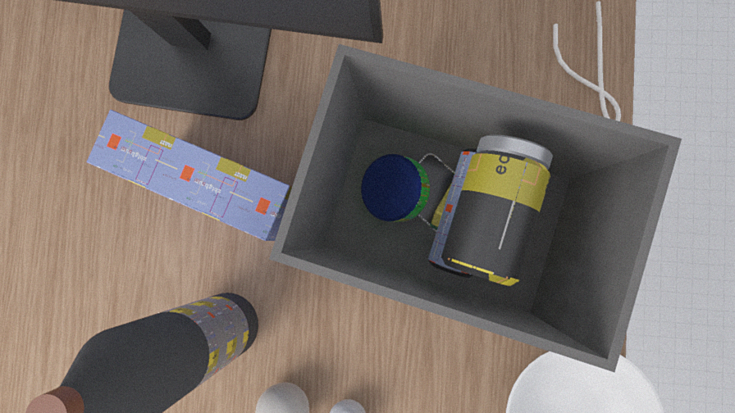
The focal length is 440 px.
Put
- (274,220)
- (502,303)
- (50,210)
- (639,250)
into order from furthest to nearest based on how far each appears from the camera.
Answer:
(50,210), (502,303), (274,220), (639,250)

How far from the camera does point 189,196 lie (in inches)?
18.33

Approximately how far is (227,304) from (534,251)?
39.8cm

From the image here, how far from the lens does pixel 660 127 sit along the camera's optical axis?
1.274 m

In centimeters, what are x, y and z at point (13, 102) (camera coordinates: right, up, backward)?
(-52.2, 15.3, -65.4)

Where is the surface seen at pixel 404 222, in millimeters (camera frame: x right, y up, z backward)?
(49, -21, -595)

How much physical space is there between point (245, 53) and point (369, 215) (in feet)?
0.940

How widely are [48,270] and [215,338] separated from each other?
0.339 meters

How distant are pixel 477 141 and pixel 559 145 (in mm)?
105

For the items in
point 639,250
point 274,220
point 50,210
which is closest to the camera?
point 639,250

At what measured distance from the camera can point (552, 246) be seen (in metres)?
0.569

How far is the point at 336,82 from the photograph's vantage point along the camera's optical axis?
395mm

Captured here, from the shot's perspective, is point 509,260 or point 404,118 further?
point 404,118

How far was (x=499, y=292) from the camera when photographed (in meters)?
0.580

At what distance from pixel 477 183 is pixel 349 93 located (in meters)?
0.164

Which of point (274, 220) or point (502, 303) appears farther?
point (502, 303)

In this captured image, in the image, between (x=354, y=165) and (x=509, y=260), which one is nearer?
(x=509, y=260)

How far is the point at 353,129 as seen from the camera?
54.6 cm

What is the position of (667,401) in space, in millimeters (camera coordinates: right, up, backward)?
(827, -540, -1223)

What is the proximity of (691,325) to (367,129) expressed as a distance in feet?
3.869

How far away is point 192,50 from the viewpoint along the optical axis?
627 millimetres

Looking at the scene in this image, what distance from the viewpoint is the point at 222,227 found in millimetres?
617

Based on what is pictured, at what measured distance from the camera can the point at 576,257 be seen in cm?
48.3
